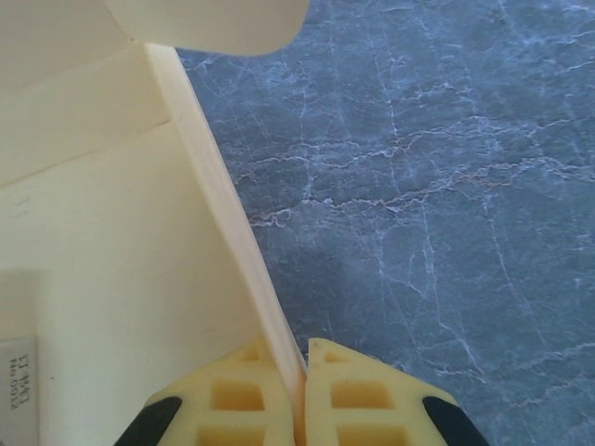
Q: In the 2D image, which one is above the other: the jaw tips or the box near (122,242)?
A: the box near (122,242)
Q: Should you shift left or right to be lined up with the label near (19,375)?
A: left
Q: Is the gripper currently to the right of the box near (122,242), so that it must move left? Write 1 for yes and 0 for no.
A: 1
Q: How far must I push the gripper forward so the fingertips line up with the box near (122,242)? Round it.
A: 3 centimeters
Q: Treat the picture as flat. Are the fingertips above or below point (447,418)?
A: above
